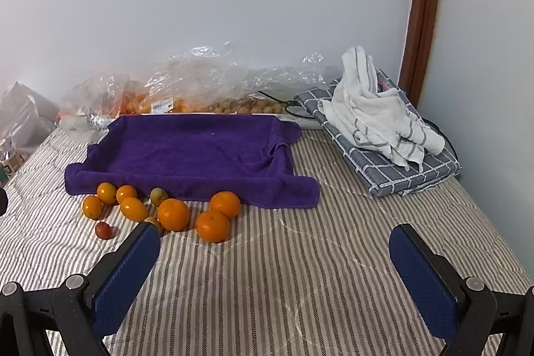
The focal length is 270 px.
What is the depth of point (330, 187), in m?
0.415
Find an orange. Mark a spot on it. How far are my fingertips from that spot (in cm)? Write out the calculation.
Where the fingertips would meet: pixel (277, 221), depth: about 12.9 cm
Orange: pixel (226, 203), depth: about 33.9 cm
Ahead = object depth - fingertip depth = 33.9 - 12.9 = 21.0 cm
Right of the fingertips: about -6.3 cm
Down from the fingertips: about 3.7 cm
Total distance = sqrt(ahead^2 + right^2 + down^2) = sqrt(21.0^2 + (-6.3)^2 + 3.7^2) = 22.2 cm
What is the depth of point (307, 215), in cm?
36.2
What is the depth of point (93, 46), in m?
0.563
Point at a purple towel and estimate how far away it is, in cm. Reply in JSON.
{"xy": [195, 156], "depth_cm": 46.0}
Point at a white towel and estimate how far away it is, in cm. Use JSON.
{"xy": [375, 120], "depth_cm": 44.4}
